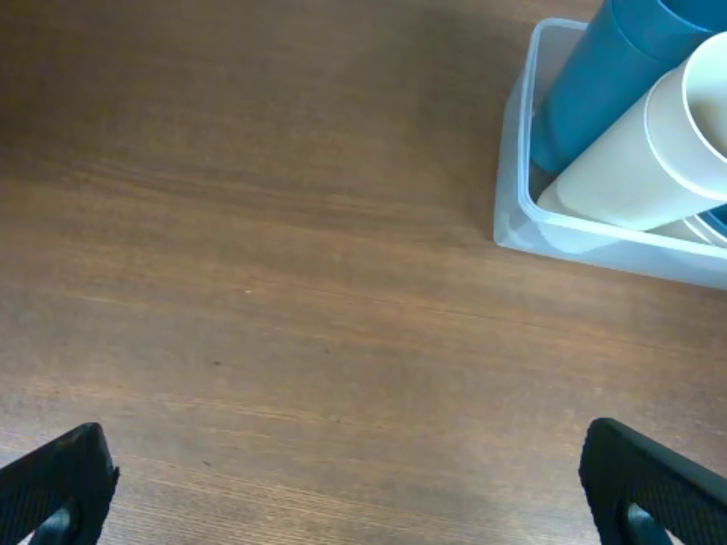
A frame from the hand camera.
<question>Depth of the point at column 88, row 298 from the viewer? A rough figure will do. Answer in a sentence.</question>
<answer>In this image, the depth of the point at column 88, row 298 is roughly 41 centimeters.</answer>
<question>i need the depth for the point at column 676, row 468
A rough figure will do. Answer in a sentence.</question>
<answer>From where the picture was taken, the point at column 676, row 468 is about 7 centimeters away.</answer>
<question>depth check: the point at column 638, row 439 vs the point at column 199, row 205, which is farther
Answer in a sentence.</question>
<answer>From the camera's viewpoint, the farther of the point at column 638, row 439 and the point at column 199, row 205 is the point at column 199, row 205.</answer>
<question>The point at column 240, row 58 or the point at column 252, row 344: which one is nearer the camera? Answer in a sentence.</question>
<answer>Between the point at column 240, row 58 and the point at column 252, row 344, the lens is nearest to the point at column 252, row 344.</answer>
